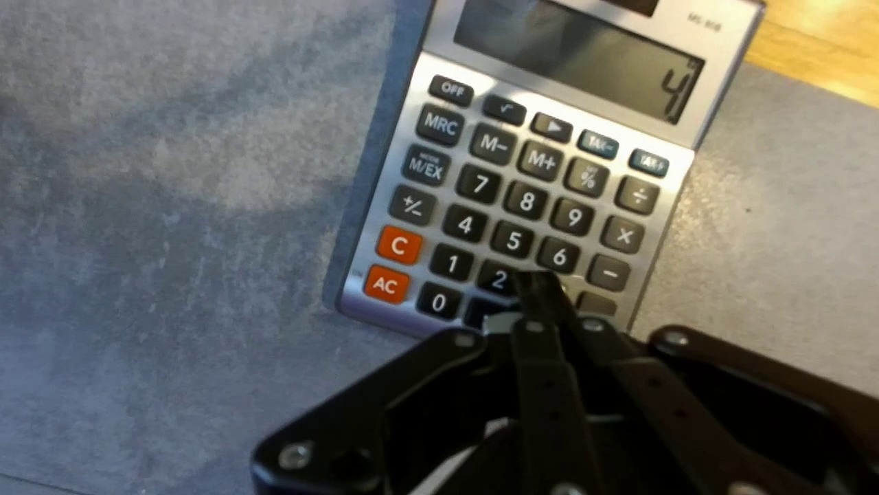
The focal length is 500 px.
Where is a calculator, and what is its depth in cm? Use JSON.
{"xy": [514, 215], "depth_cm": 17.5}
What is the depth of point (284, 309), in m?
0.183
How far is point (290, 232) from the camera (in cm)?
18.2
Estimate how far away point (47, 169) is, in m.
0.174
